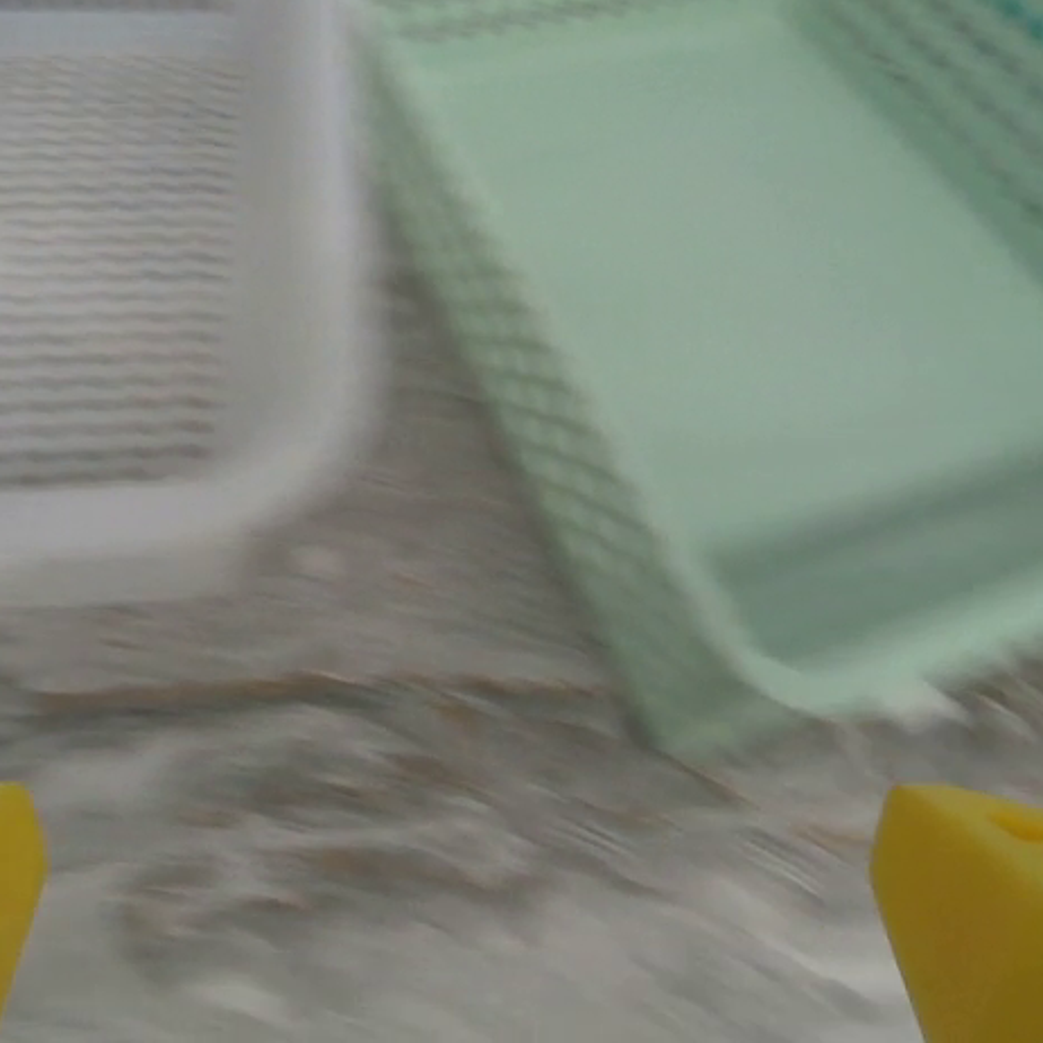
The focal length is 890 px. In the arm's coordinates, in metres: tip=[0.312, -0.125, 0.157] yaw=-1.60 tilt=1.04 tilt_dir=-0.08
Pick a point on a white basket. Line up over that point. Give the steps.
White basket: at (41, 348)
Spot straight below the gripper: (410, 982)
Gap right in the picture ≈ -0.127 m
Gap up in the picture ≈ 0.184 m
Picture right, in the arm's axes = (cos(yaw), sin(yaw)) = (cos(-1.60), sin(-1.60)) = (-0.029, -1.000)
Picture up, in the arm's axes = (-sin(yaw), cos(yaw)) = (1.000, -0.029)
Move = gap right × picture right + gap up × picture up = -0.127 × (-0.029, -1.000) + 0.184 × (1.000, -0.029) = (0.188, 0.122) m
New position = tip + move = (0.312, -0.125) + (0.188, 0.122) = (0.500, -0.003) m
Distance to move = √(0.188² + 0.122²) = 0.224 m
Lined up before moving (within 0.02 m)? 0.224 ≥ 0.02, so no
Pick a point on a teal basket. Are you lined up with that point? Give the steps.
Teal basket: at (779, 240)
Spot straight below the gripper: (410, 982)
Gap right in the picture ≈ 0.141 m
Gap up in the picture ≈ 0.262 m
Picture right, in the arm's axes = (cos(yaw), sin(yaw)) = (cos(-1.60), sin(-1.60)) = (-0.029, -1.000)
Picture up, in the arm's axes = (-sin(yaw), cos(yaw)) = (1.000, -0.029)
Move = gap right × picture right + gap up × picture up = 0.141 × (-0.029, -1.000) + 0.262 × (1.000, -0.029) = (0.258, -0.149) m
New position = tip + move = (0.312, -0.125) + (0.258, -0.149) = (0.570, -0.274) m
Distance to move = √(0.258² + (-0.149)²) = 0.298 m
Lined up (within 0.02 m)? 0.298 ≥ 0.02, so no
